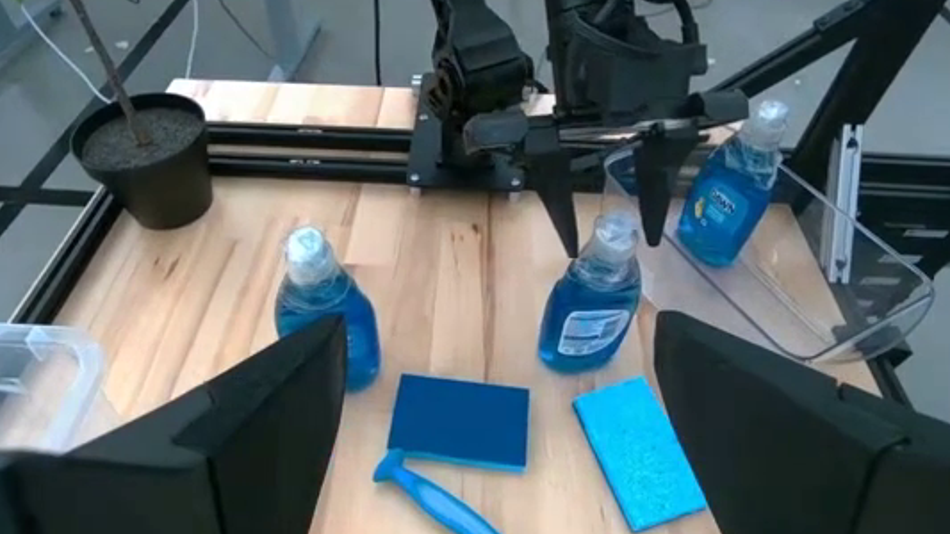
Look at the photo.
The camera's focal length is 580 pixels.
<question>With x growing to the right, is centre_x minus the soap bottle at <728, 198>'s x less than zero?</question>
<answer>yes</answer>
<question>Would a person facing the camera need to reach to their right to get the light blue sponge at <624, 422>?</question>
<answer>no</answer>
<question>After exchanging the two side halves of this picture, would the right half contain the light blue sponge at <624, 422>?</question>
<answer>no</answer>
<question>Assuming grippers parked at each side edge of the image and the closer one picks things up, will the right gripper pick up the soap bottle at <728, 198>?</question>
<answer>yes</answer>
